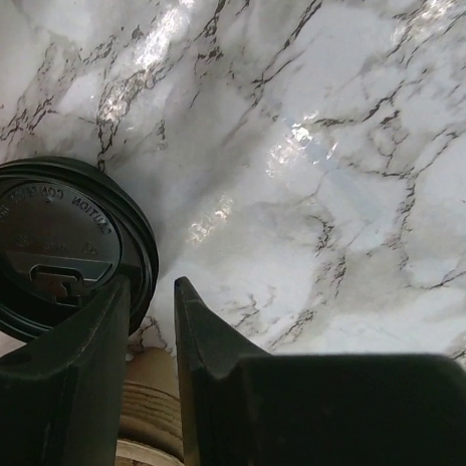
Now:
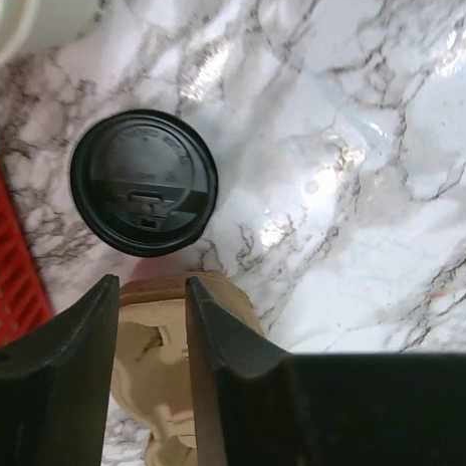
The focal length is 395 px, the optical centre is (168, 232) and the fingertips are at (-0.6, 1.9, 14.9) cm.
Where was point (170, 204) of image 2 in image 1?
[92, 283]
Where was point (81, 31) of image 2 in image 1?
out of view
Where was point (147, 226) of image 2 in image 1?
[66, 303]
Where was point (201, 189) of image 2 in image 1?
[133, 264]
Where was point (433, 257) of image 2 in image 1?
[426, 348]
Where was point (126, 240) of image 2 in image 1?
[34, 325]
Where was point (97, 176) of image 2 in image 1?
out of view
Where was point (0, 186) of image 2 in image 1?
out of view
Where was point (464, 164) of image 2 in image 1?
out of view
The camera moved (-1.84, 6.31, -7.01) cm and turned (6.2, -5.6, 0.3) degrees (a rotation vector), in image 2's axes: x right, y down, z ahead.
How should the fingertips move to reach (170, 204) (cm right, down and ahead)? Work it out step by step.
Match in image 1: (92, 283)
Lens distortion: small
With the camera's turn undone = (92, 283) rotated by (-6.2, 5.6, -0.3) degrees = (131, 327)
Disparity in y = 327 - 204 = 123 px
Pixels from centre = 327 - 232 = 95 px
Depth = (focal length · move down - pixels from centre · move ahead) / disparity = (395 · 6.31 - 95 · (-7.01)) / 123 = (2492.45 - (-665.95)) / 123 = 3158.4 / 123 = 25.7 cm
Right of the camera = (x - centre x) · depth / focal length = (170 - 168) · 25.7 / 395 = 0.1 cm
Down from the camera = (y - centre y) · depth / focal length = (204 - 232) · 25.7 / 395 = -1.8 cm
From the fingertips = (right, down, depth) - fingertips = (0.1, -1.8, 25.7) - (-0.6, 1.9, 14.9) = (0.7, -3.7, 10.8) cm
Is that point where the fingertips would close? no
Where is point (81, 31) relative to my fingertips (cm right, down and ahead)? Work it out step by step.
Match in image 1: out of view, so can't triangulate
Depth by eye ≈ 20.7 cm
Right of the camera ≈ -4.6 cm
Down from the camera ≈ -10.7 cm
From the fingertips = (right, down, depth) - fingertips = (-4.6, -10.7, 20.7) - (-0.6, 1.9, 14.9) = (-4.0, -12.6, 5.8) cm
Is that point where the fingertips would close? no
